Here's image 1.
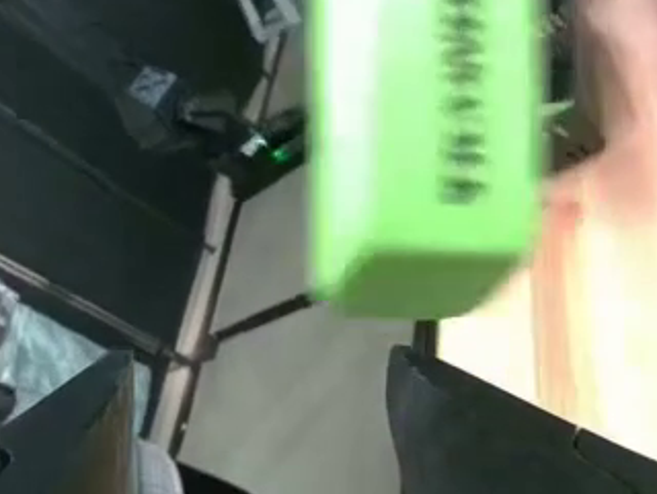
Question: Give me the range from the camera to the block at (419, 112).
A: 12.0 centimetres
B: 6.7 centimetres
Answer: B

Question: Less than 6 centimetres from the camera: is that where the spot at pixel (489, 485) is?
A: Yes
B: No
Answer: B

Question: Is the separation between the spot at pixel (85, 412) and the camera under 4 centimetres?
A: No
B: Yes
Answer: A

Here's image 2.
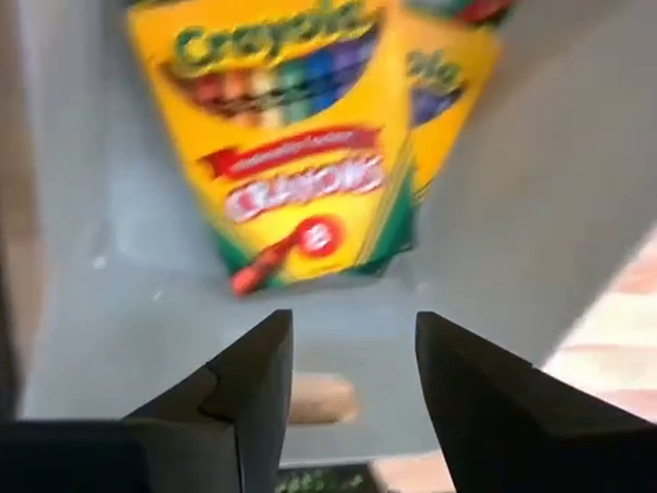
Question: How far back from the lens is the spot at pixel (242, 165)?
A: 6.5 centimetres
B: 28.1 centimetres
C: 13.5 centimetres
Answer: C

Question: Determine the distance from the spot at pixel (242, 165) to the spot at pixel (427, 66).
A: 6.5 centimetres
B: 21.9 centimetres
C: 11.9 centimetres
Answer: A

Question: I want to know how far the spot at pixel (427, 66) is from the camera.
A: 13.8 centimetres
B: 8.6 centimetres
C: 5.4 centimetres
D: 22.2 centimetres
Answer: A

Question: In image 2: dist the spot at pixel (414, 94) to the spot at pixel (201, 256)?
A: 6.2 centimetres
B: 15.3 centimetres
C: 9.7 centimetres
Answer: C

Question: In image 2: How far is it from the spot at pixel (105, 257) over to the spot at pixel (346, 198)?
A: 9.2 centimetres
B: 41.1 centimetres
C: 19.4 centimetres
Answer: A

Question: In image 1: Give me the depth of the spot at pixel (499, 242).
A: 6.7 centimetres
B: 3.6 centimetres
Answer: A

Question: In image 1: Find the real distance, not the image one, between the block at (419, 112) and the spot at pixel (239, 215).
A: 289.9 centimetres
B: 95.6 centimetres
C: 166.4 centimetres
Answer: A

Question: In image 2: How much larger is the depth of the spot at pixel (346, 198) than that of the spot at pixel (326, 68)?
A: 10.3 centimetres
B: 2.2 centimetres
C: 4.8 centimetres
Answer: B

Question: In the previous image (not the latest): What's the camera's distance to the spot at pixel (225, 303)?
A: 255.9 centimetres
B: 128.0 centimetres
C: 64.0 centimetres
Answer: A

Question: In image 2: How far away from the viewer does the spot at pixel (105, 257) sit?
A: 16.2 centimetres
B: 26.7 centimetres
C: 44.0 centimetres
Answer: A

